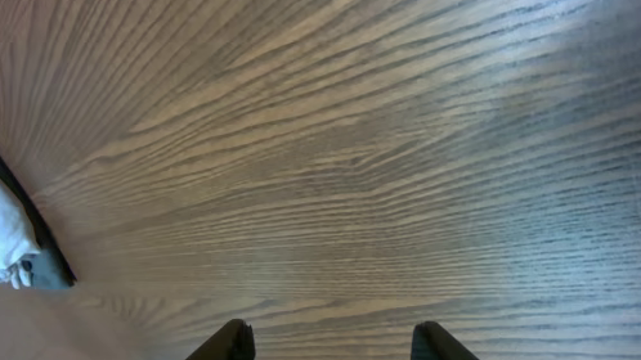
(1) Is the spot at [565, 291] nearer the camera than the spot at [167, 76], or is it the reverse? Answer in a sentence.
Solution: It looks like the spot at [565, 291] is nearer.
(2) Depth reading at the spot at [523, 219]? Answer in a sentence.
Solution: The camera is 18.1 cm from the spot at [523, 219].
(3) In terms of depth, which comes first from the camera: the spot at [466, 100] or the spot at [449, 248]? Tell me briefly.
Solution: Going with the spot at [466, 100].
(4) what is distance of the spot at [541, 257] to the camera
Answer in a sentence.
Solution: It's about 18.3 cm away.
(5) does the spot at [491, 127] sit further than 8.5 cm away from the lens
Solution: yep
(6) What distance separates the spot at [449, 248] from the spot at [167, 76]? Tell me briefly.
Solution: Around 20.7 cm, point to point.
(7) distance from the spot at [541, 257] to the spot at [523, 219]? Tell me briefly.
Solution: Around 2.1 cm, point to point.
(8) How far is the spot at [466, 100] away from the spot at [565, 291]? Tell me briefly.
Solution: Straight line: 9.8 cm.
